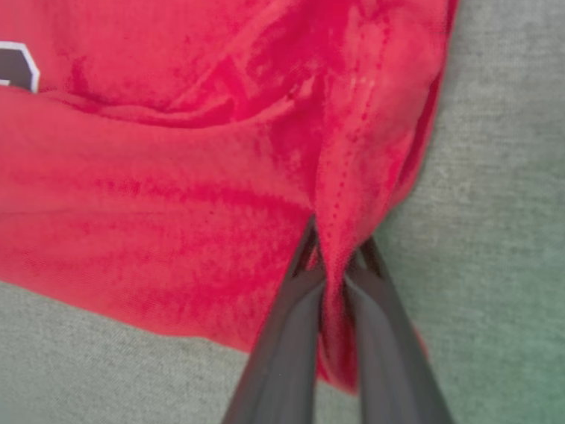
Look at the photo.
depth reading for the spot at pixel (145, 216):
12.0 cm
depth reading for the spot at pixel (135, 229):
12.3 cm
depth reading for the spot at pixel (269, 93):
9.5 cm
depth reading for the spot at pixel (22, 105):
12.9 cm
